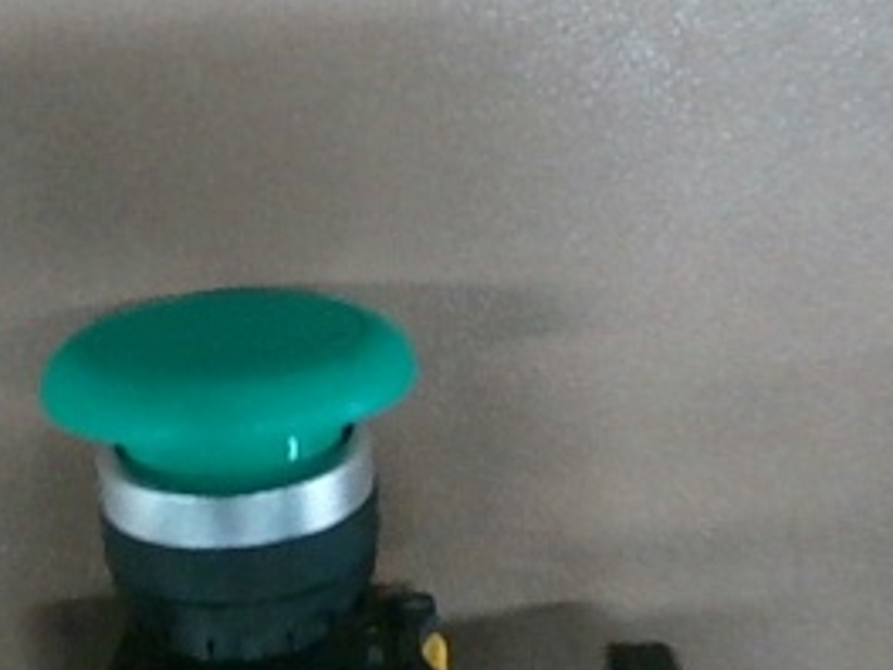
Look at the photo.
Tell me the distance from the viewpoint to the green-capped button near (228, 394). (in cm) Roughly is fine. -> It's roughly 13 centimeters from the lens.
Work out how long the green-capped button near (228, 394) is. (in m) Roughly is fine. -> I'd put the green-capped button near (228, 394) at 0.04 meters.
